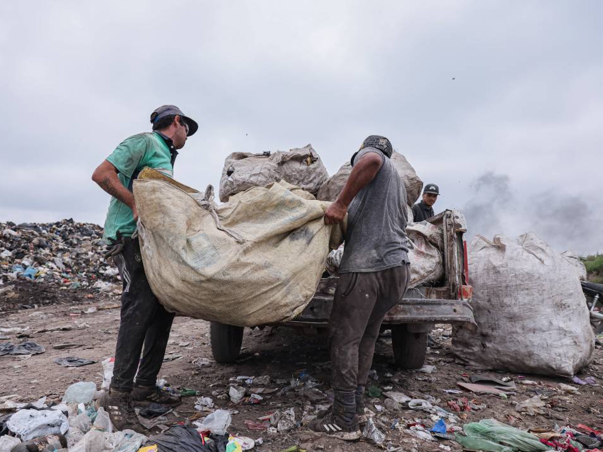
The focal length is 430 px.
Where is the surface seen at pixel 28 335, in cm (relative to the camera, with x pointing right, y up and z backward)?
(-372, -149, -566)

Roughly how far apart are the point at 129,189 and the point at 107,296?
7260 millimetres

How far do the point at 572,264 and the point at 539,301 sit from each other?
4.37 feet

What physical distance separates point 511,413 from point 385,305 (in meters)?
1.45

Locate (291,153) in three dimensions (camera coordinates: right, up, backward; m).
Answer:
(-0.09, 0.67, -3.95)

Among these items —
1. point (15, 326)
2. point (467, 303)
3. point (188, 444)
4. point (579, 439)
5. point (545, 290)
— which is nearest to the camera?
point (188, 444)

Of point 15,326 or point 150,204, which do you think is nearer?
point 150,204

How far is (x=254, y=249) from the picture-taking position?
2.17m

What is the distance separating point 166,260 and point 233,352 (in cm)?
206

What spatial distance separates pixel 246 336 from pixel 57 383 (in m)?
2.33

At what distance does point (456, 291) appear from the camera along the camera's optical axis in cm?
338

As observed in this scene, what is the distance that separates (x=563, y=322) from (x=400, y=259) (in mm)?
2376

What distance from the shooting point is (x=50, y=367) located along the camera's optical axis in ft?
13.1

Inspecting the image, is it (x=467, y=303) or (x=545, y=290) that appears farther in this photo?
(x=545, y=290)

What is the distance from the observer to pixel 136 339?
254cm

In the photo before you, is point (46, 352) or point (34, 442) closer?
point (34, 442)

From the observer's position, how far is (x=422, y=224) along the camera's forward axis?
146 inches

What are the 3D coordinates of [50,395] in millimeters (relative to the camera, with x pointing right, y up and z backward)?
(-1863, -1256, -3096)

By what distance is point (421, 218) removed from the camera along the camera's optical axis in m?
5.28

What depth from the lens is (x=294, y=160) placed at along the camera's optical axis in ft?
13.0

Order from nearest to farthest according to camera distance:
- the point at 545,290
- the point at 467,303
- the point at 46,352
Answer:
the point at 467,303, the point at 545,290, the point at 46,352

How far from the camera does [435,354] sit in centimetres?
472

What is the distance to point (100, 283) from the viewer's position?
375 inches
